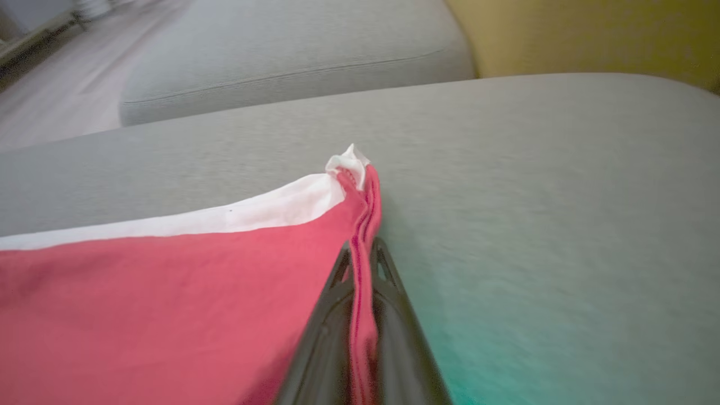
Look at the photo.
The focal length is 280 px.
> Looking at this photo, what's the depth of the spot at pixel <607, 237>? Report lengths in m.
0.130 metres.
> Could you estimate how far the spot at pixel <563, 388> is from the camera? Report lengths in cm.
10.1 centimetres.
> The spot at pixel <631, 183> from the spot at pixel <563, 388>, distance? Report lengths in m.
0.127 metres.
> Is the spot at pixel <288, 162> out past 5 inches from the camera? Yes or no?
Yes.
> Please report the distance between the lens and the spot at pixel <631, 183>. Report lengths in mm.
153 millimetres.
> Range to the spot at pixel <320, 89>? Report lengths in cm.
38.1 centimetres.
